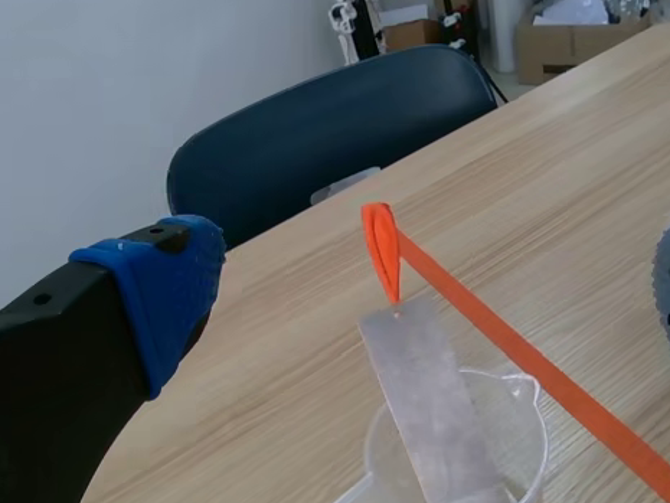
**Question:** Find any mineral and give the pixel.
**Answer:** mineral not visible

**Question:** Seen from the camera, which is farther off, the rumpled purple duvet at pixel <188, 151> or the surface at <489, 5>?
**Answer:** not found

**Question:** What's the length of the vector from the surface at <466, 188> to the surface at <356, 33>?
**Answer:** approx. 1.389m

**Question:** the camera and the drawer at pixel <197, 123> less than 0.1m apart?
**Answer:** can't see any drawer

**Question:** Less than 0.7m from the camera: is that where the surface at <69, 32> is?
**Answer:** no

